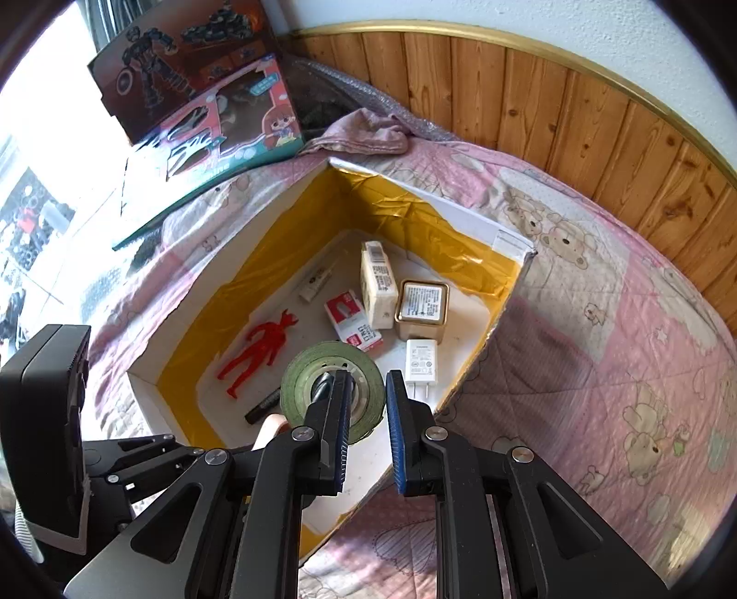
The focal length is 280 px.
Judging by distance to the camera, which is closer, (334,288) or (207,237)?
(334,288)

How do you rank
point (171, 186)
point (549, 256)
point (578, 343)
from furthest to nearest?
point (171, 186) → point (549, 256) → point (578, 343)

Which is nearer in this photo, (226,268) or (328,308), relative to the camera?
(226,268)

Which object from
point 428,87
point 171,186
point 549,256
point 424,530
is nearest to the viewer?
point 424,530

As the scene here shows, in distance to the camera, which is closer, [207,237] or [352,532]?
[352,532]

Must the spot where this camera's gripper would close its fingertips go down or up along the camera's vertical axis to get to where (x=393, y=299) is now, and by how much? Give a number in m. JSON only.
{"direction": "up", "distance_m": 0.042}

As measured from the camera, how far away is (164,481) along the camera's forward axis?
0.360 ft

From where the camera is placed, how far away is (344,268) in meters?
0.348

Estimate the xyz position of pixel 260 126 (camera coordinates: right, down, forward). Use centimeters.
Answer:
(-19.0, -32.6, 41.8)

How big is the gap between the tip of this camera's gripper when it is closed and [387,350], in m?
0.168

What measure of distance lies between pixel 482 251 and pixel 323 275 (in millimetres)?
186

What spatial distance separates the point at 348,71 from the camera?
1.475 feet

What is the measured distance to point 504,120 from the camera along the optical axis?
1.121 ft

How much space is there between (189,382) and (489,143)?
0.569 meters

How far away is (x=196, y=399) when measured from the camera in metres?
0.280

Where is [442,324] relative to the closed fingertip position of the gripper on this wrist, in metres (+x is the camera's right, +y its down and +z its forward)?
(0.069, -0.019, 0.117)

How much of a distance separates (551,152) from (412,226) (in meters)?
0.291

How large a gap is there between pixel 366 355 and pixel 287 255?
0.221m

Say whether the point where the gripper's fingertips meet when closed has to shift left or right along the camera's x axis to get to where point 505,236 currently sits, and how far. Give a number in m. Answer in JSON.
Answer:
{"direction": "right", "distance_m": 0.111}

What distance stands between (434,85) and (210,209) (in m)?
0.444

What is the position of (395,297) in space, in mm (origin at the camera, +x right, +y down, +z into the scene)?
(28, -7, 255)

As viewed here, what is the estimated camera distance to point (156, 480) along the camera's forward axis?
106 millimetres

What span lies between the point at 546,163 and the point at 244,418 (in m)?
0.557

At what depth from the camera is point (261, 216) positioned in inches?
10.02

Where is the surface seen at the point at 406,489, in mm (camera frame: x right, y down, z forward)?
(12, 51, 66)

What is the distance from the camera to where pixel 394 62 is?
37.4cm

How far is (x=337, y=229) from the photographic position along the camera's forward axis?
1.160ft
